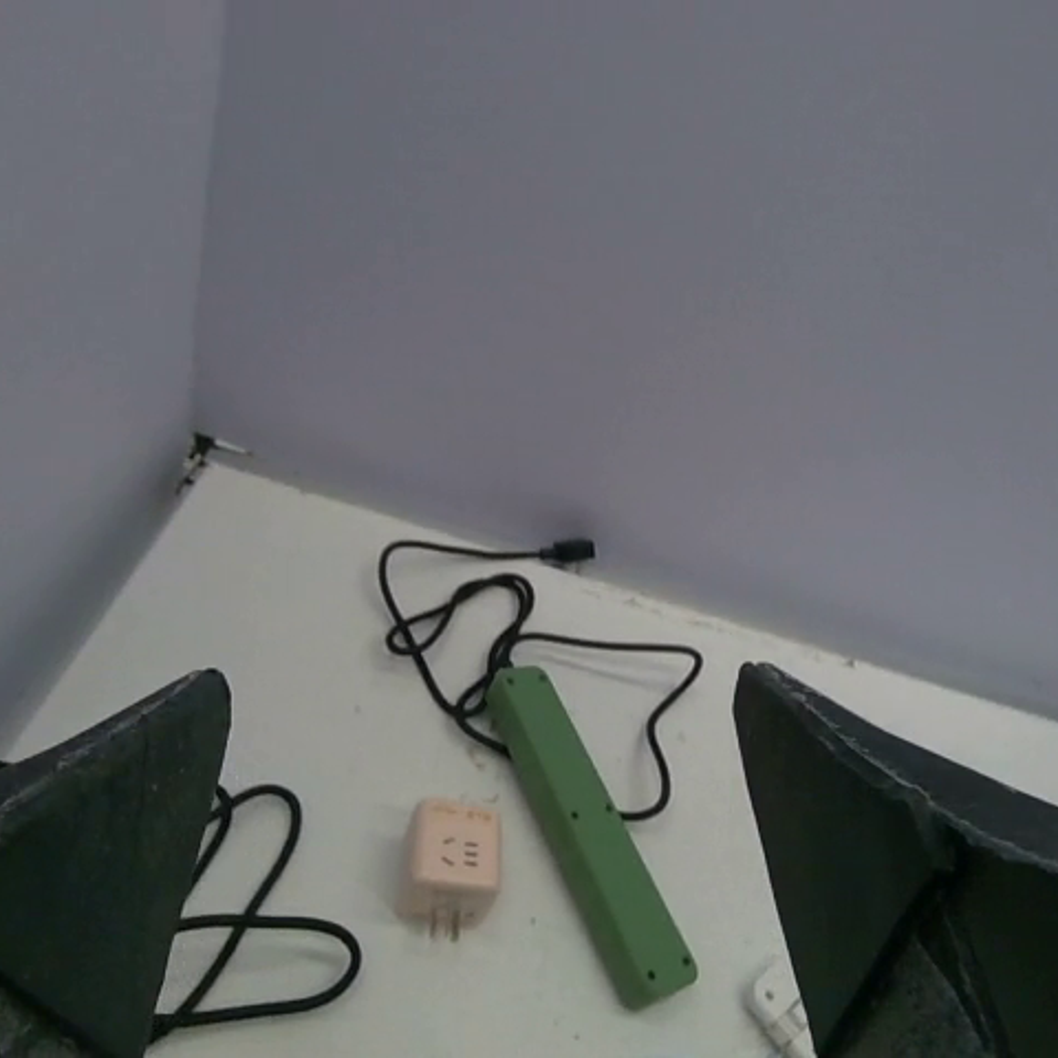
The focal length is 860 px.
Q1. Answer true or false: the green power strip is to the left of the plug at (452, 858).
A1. false

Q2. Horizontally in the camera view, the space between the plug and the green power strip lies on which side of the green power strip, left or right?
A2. left

